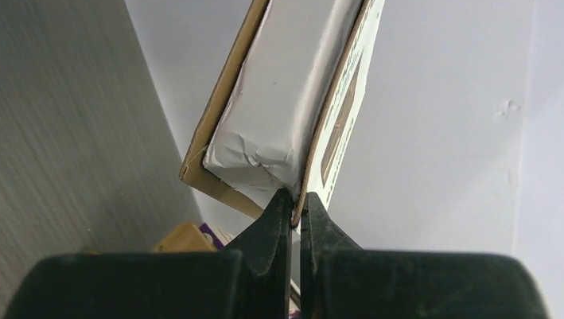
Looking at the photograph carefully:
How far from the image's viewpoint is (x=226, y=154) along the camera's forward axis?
0.397 feet

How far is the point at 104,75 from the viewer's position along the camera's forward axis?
0.50m

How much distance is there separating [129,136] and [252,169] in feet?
1.53

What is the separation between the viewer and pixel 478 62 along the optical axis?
49.6 centimetres

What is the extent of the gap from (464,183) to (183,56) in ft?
1.74

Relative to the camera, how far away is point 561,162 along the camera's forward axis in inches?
20.88

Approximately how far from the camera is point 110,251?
1.552ft

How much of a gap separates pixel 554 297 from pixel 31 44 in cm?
92.6

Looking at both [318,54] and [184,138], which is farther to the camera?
[184,138]

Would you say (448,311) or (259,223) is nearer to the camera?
(448,311)

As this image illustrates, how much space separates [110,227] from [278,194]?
423 millimetres

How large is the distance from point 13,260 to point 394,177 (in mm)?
535

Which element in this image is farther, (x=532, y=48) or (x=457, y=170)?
(x=457, y=170)

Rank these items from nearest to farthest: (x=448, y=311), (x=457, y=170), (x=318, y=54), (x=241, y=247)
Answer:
1. (x=448, y=311)
2. (x=241, y=247)
3. (x=318, y=54)
4. (x=457, y=170)

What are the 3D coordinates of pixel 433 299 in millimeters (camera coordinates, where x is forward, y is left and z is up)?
(31, -14, -13)

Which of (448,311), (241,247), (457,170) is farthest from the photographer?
(457,170)

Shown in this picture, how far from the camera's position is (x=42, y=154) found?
39.8 centimetres

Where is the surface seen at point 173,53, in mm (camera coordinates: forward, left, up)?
(592, 185, 180)

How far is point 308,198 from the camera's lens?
5.04 inches

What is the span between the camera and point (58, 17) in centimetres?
43.6

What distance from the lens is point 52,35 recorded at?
1.395 ft

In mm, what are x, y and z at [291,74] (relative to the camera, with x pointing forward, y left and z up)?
(113, -3, 28)

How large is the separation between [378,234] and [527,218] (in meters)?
0.26
